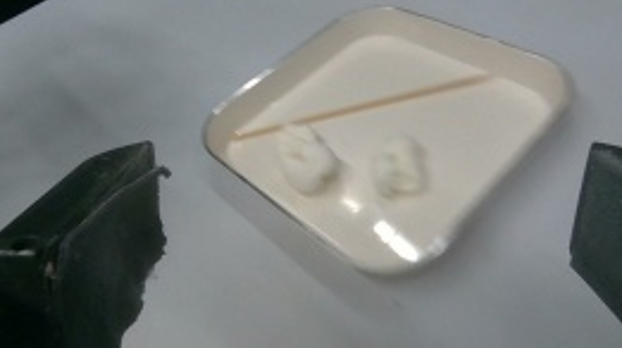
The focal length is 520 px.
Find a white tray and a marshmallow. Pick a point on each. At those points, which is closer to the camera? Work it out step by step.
White tray: at (394, 75), depth ≈ 30.5 cm
Marshmallow: at (308, 160), depth ≈ 26.2 cm
Compare the depths: 26.2 < 30.5
Closer to the camera: marshmallow
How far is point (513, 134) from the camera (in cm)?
25.4
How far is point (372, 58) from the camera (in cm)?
32.0
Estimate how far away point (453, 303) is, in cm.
20.5
